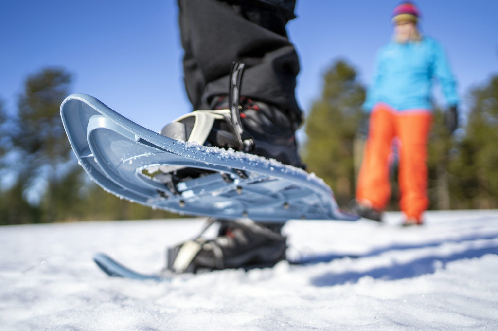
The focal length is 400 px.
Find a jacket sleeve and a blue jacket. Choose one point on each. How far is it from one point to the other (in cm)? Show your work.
Jacket sleeve: at (444, 75), depth ≈ 319.7 cm
Blue jacket: at (411, 76), depth ≈ 328.4 cm
Difference in the image plane ≈ 23.3 cm
Depth difference = 328.4 − 319.7 = 8.7 cm
Straight-line distance = √(difference in the image plane² + depth difference²) = √(23.3² + 8.7²) = 24.9 cm
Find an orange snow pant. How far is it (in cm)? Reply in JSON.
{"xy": [408, 159], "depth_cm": 314.2}
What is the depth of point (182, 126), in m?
1.448
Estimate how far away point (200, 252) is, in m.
1.657
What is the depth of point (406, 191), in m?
3.186
